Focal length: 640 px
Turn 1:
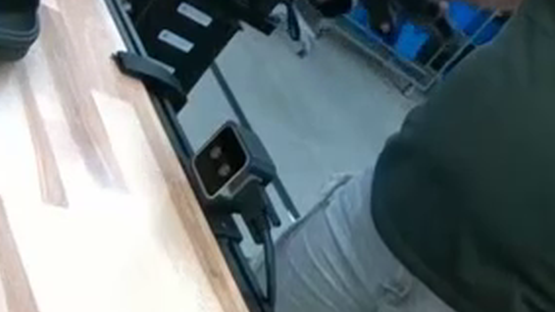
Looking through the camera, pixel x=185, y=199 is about 17 inches away.
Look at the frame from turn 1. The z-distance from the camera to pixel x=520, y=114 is 20 inches.
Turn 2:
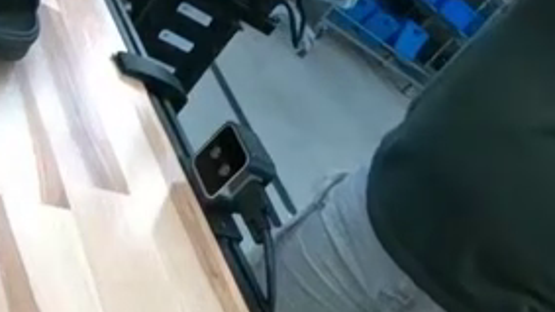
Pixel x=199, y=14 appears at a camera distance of 33 inches.
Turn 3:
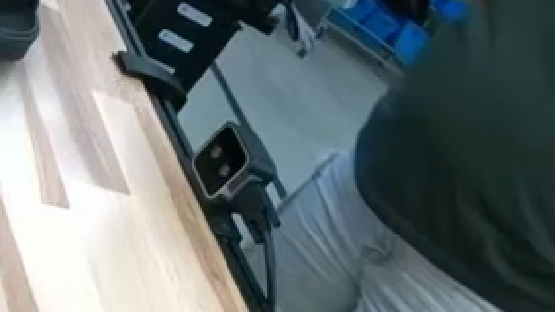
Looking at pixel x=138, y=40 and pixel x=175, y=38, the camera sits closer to pixel x=138, y=40.
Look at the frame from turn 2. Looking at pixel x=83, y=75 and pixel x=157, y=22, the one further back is pixel x=157, y=22.
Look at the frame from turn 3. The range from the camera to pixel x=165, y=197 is 16 inches.
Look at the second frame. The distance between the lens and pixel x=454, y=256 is 19 inches.
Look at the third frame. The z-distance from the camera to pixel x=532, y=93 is 21 inches.
